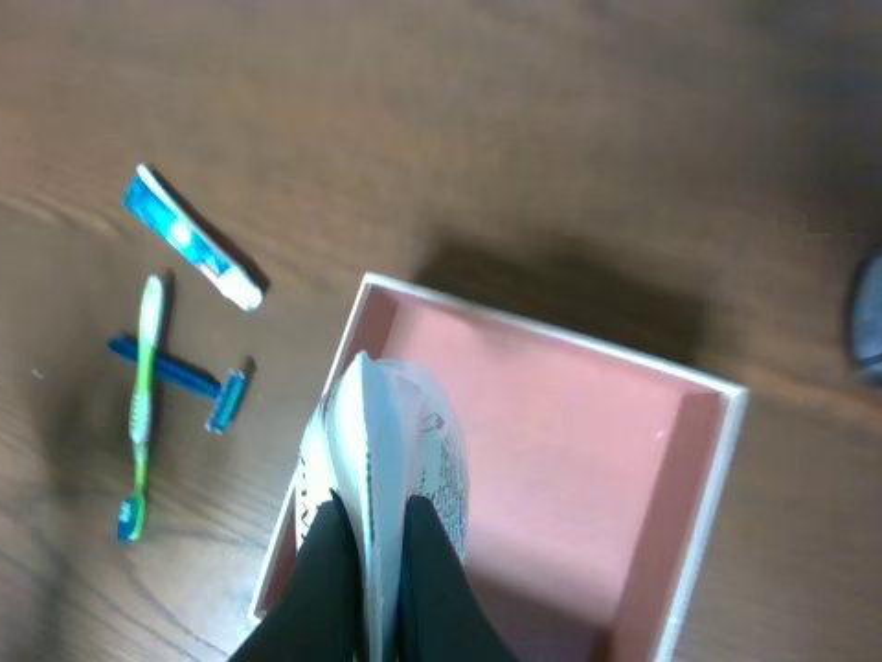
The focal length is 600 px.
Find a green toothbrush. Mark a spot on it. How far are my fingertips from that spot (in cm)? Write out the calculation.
Where the fingertips would meet: at (377, 547), depth ≈ 9.5 cm
Green toothbrush: at (133, 508), depth ≈ 41.4 cm
Ahead = object depth − fingertip depth = 41.4 − 9.5 = 31.9 cm
Right of the fingertips ≈ -17.1 cm
Down from the fingertips ≈ 9.1 cm
Straight-line distance = √(ahead² + right² + down²) = √(31.9² + (-17.1)² + 9.1²) = 37.3 cm
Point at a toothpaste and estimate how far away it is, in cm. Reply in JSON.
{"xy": [149, 201], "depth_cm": 44.2}
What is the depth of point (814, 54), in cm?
36.8
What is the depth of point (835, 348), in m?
0.345
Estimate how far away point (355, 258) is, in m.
0.415
